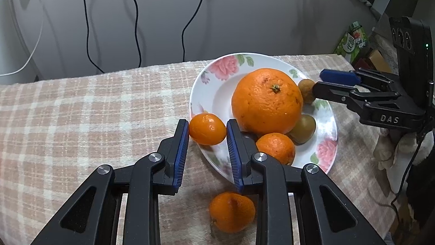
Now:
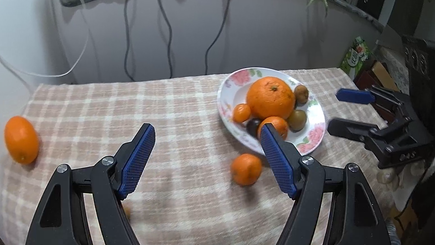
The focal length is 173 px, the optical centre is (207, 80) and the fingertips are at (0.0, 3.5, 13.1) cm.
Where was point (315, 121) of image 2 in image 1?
[325, 130]
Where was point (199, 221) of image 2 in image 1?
out of view
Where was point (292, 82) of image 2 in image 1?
[294, 74]
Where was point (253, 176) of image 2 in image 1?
[241, 218]
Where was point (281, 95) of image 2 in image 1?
[287, 100]
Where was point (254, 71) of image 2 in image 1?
[243, 58]
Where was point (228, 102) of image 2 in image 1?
[203, 105]
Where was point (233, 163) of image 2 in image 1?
[214, 198]
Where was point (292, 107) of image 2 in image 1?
[299, 115]
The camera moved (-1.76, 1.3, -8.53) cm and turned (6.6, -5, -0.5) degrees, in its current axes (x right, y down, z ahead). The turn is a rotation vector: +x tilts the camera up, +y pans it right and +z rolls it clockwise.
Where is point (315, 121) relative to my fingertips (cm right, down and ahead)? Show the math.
Same point in image 1: (325, 130)
Lens distortion: too large to triangulate
Depth by eye ≈ 23.0 cm
Right of the camera ≈ 17.0 cm
Down from the camera ≈ 6.6 cm
From the fingertips = (right, down, depth) − fingertips = (17.0, 6.6, 23.0) − (0.0, 3.5, 13.1) = (17.0, 3.1, 9.9) cm
Would closing now pinch that exact spot? no
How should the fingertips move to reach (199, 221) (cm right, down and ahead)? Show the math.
Same point in image 1: out of view, so can't triangulate
Depth by eye ≈ 13.8 cm
Right of the camera ≈ -0.9 cm
Down from the camera ≈ 15.0 cm
From the fingertips = (right, down, depth) − fingertips = (-0.9, 15.0, 13.8) − (0.0, 3.5, 13.1) = (-0.9, 11.5, 0.7) cm
Would closing now pinch that exact spot? no
